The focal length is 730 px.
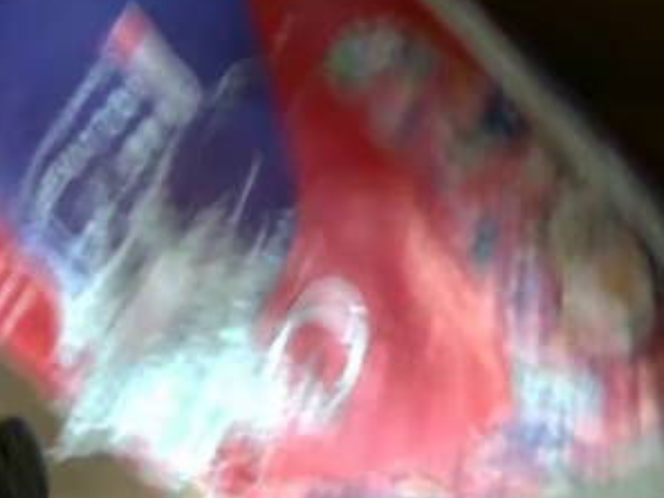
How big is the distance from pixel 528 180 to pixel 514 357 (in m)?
0.026

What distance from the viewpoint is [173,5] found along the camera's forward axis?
10.2cm

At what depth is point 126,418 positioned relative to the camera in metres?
0.131

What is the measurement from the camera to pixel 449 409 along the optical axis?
0.113 meters

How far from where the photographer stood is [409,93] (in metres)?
0.100

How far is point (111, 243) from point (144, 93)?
0.082ft

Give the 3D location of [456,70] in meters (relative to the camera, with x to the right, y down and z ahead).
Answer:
(0.017, -0.025, 0.099)

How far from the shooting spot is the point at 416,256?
0.346 feet

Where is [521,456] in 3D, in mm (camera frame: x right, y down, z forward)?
(29, 32, 113)

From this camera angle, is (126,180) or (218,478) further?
(218,478)

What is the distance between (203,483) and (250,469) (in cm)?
1.0

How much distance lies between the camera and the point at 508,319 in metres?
0.105

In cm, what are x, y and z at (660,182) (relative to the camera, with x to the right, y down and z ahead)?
(6.4, -1.3, 13.5)

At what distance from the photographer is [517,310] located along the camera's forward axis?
0.104 m

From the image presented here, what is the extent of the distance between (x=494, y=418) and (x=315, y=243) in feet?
0.125

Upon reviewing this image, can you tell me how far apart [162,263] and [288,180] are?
2.5 cm

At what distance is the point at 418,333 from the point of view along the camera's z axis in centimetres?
10.9

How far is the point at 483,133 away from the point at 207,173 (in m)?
0.041

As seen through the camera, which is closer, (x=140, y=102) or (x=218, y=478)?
(x=140, y=102)

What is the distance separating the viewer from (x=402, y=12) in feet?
0.324

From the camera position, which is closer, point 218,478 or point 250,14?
point 250,14
